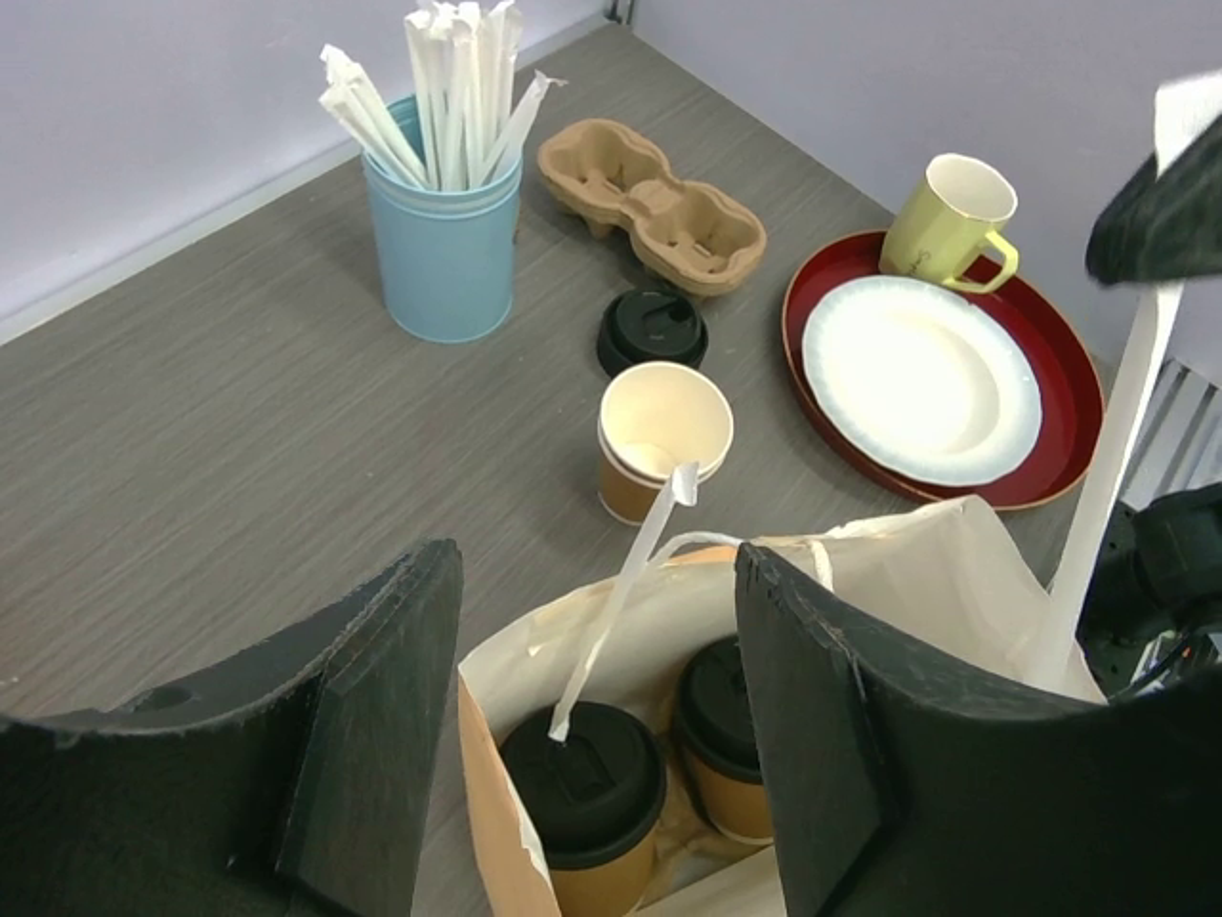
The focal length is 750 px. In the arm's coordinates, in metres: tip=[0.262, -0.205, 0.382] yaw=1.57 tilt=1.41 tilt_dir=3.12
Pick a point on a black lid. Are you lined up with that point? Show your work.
Black lid: at (592, 791)
Going straight down, the gripper lands at: (528, 763)
Gap right in the picture: about 0.030 m
Gap up in the picture: about -0.014 m
Picture right, in the arm's axes = (cos(yaw), sin(yaw)) = (cos(1.57), sin(1.57)) = (0.001, 1.000)
Picture up, in the arm's axes = (-sin(yaw), cos(yaw)) = (-1.000, 0.001)
Move = gap right * picture right + gap up * picture up = 0.030 * (0.001, 1.000) + (-0.014) * (-1.000, 0.001) = (0.014, 0.030) m
New position = tip + move = (0.262, -0.205) + (0.014, 0.030) = (0.276, -0.175) m
Length of the move = sqrt(0.014^2 + 0.030^2) = 0.033 m
Lined up (within 0.02 m)? 0.033 >= 0.02, so no
